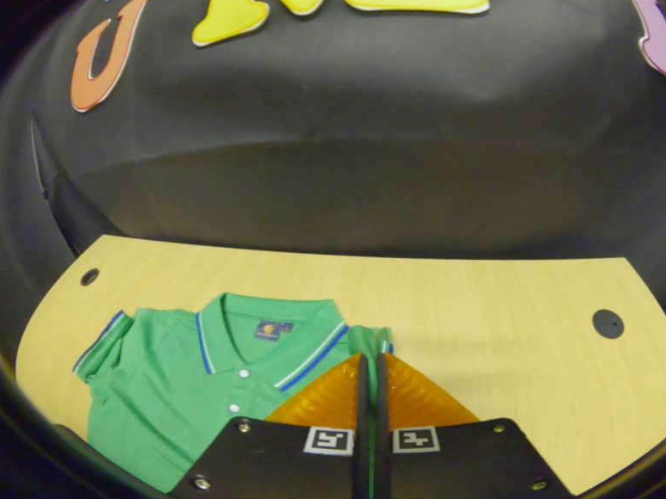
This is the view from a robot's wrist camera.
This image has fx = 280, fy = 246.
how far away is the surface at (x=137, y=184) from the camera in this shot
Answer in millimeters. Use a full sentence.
The z-distance from the camera to the surface at (x=137, y=184) is 385mm.

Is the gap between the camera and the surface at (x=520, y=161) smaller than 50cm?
yes

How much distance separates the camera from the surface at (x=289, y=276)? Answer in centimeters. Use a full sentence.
The distance between the lens and the surface at (x=289, y=276) is 36.0cm.

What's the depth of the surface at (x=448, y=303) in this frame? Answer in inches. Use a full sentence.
The surface at (x=448, y=303) has a depth from the camera of 11.3in.

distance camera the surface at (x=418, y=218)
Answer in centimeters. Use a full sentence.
The surface at (x=418, y=218) lies at roughly 33.0cm from the camera.

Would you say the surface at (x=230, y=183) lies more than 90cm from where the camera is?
no

